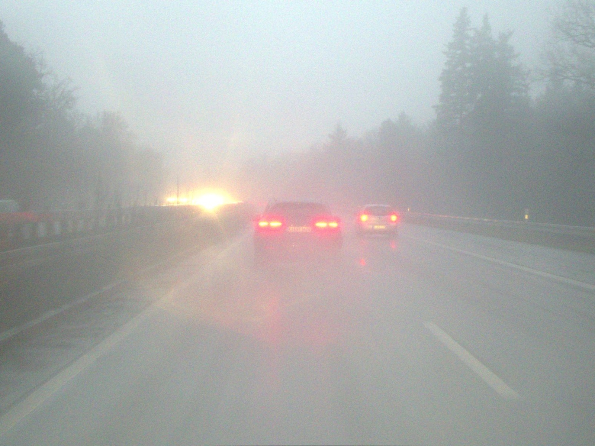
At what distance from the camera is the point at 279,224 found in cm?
2533

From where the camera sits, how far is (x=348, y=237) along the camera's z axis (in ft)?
83.0

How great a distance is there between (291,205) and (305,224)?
470 mm

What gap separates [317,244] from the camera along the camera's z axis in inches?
995

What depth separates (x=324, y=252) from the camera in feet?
82.9

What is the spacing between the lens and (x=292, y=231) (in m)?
25.3

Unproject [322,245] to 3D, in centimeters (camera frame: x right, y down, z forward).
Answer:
(49, 45, 2525)

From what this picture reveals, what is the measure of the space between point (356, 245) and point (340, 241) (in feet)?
1.36

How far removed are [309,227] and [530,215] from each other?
2933 cm

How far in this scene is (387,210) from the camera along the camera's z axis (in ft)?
171

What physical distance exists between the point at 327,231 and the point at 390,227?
88.3 ft

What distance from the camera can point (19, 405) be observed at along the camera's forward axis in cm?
909

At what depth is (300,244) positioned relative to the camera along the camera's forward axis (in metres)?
25.3

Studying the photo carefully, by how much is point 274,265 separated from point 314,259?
0.80 m

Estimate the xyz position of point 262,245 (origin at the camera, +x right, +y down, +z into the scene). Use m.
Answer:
(-0.69, 0.45, 25.05)

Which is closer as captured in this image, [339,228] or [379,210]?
[339,228]

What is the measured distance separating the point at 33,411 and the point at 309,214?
639 inches

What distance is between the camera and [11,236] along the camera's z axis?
1852cm

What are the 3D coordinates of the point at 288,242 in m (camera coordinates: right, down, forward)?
(-0.18, 0.38, 25.26)

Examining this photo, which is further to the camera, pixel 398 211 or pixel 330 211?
pixel 398 211
